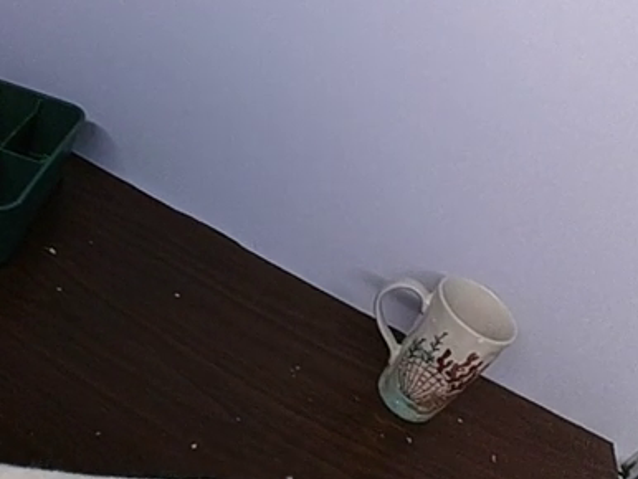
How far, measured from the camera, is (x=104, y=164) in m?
0.689

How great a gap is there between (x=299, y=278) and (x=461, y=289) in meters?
0.208

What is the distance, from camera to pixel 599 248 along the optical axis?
0.580 m

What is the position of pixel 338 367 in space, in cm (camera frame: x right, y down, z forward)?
(2.1, 13.5, 58.4)

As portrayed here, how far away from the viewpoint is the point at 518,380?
677 mm

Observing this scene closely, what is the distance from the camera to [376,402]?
569 millimetres

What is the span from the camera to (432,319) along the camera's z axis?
516 millimetres

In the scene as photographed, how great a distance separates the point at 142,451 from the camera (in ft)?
1.330

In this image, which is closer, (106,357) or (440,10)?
(106,357)

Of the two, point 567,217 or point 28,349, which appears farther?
point 567,217

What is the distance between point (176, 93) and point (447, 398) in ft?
1.480

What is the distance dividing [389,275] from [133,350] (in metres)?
0.312

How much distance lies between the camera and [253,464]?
44.3 cm

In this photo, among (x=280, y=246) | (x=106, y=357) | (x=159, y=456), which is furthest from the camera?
(x=280, y=246)

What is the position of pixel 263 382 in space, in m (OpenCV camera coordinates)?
(-0.051, 0.137, 0.523)

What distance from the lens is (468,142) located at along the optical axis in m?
0.569

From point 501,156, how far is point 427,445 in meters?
0.308

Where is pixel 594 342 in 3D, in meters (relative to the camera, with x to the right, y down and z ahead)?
(0.341, 0.127, 0.629)

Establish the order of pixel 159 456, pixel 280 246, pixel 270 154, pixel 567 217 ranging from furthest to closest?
1. pixel 280 246
2. pixel 270 154
3. pixel 567 217
4. pixel 159 456

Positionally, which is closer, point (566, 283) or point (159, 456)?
point (159, 456)

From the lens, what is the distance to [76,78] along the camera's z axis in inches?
25.41

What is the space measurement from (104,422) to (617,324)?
1.871 feet

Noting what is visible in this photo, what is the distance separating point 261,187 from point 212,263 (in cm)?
10.6
